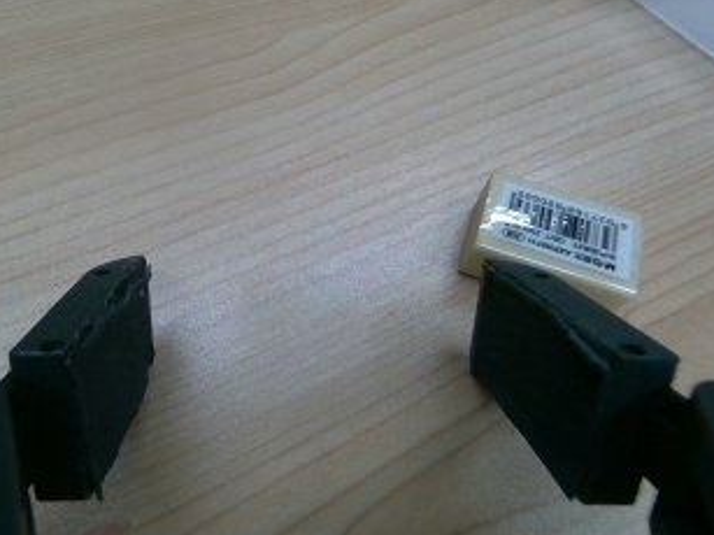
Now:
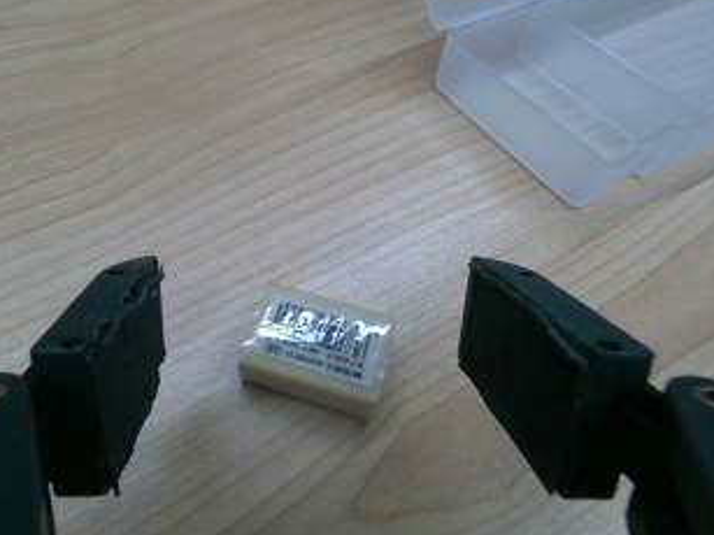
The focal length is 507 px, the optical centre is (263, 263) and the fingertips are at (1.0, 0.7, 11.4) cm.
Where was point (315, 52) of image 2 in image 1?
out of view
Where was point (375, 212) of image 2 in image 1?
[577, 117]
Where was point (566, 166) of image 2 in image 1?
out of view
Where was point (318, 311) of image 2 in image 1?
[555, 201]
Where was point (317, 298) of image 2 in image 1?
[551, 189]
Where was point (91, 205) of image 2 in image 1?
[269, 93]
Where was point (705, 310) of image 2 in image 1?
out of view
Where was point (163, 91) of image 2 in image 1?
out of view
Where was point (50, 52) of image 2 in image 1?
out of view
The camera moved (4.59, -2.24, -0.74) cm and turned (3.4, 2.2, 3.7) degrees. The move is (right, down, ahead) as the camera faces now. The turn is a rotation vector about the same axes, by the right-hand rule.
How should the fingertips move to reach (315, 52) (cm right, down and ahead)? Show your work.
Same point in image 1: out of view, so can't triangulate
Depth ≈ 19.7 cm
Right of the camera = (x - centre x) · depth / focal length = (315 - 263) · 19.7 / 507 = 2.0 cm
Down from the camera = (y - centre y) · depth / focal length = (52 - 263) · 19.7 / 507 = -8.2 cm
From the fingertips = (right, down, depth) - fingertips = (2.0, -8.2, 19.7) - (1.0, 0.7, 11.4) = (1.0, -8.9, 8.3) cm
Would the fingertips close on that exact spot? no
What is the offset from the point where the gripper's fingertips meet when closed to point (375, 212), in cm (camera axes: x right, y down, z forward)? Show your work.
Same point in image 1: (577, 117)
Lens distortion: small
Without the rotation = (577, 117) rotated by (-3.4, -2.2, -3.7) degrees = (537, 133)
Parallax in x = 537 - 375 = 162 px
Pixels from centre = 537 - 263 = 274 px
Depth = (focal length · move right - pixels from centre · move ahead) / parallax = (507 · 4.59 - 274 · (-0.74)) / 162 = (2327.13 - (-202.76)) / 162 = 2529.89 / 162 = 15.6 cm
Right of the camera = (x - centre x) · depth / focal length = (375 - 263) · 15.6 / 507 = 3.4 cm
Down from the camera = (y - centre y) · depth / focal length = (212 - 263) · 15.6 / 507 = -1.6 cm
From the fingertips = (right, down, depth) - fingertips = (3.4, -1.6, 15.6) - (1.0, 0.7, 11.4) = (2.4, -2.3, 4.2) cm
Would the fingertips close on that exact spot? no
